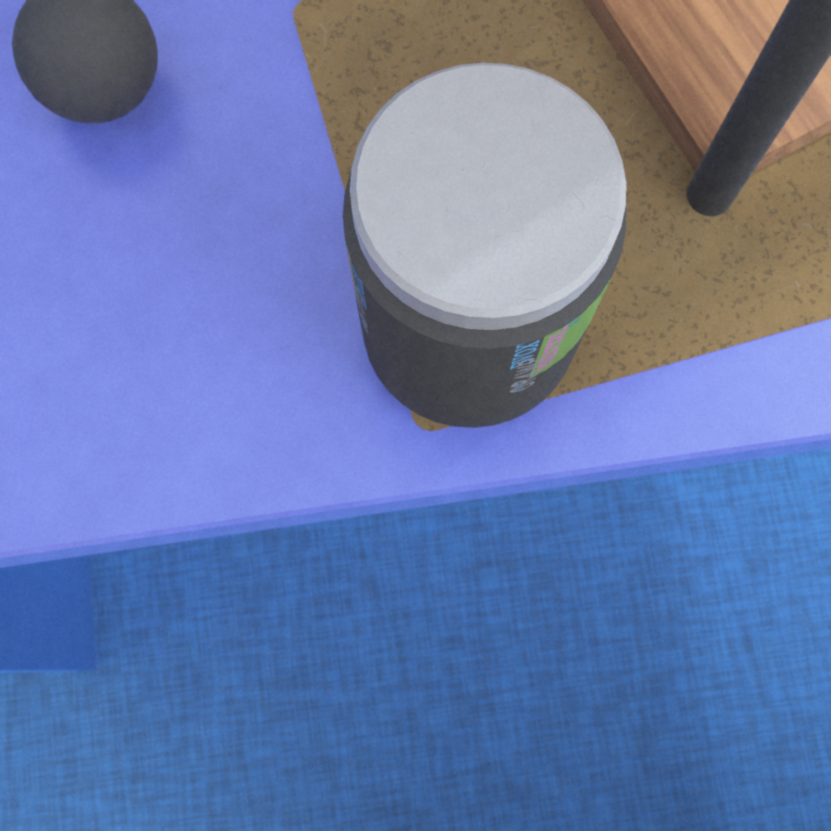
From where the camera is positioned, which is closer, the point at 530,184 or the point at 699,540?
the point at 530,184

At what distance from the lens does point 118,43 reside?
411mm

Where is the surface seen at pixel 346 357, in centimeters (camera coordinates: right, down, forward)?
(-2.8, -2.3, 43.0)

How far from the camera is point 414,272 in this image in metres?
0.297

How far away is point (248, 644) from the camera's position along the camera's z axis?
51.22 inches

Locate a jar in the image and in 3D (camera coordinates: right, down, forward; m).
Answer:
(481, 238), at (0.019, -0.050, 0.300)

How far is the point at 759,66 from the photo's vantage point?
0.348 m

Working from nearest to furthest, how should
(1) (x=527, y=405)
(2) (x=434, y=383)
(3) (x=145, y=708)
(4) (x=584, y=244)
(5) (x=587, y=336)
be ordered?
(4) (x=584, y=244)
(2) (x=434, y=383)
(1) (x=527, y=405)
(5) (x=587, y=336)
(3) (x=145, y=708)

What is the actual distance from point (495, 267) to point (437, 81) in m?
0.060

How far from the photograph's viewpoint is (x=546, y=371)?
14.24 inches

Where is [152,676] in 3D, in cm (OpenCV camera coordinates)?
(-32.1, 31.9, 129.3)

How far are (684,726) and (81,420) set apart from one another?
1.034 metres

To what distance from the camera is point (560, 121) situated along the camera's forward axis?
30.8 centimetres

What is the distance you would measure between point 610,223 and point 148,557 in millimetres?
1122

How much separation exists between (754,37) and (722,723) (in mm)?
1011

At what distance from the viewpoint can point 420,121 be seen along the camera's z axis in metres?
0.308

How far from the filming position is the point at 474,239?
0.300 m

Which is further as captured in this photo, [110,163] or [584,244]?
[110,163]
